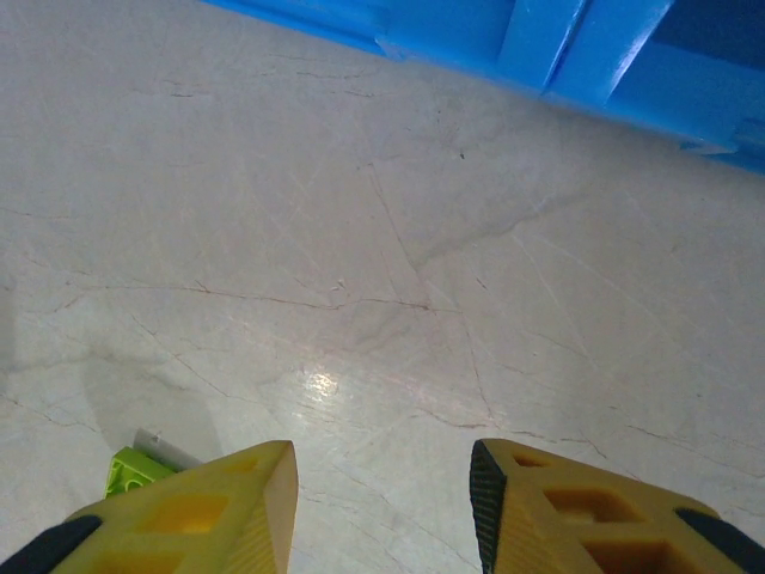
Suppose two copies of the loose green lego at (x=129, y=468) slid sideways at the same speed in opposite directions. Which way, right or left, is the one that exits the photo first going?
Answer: left
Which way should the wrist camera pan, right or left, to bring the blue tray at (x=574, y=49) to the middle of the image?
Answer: right
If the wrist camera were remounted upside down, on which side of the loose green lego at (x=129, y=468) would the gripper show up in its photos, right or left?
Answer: left
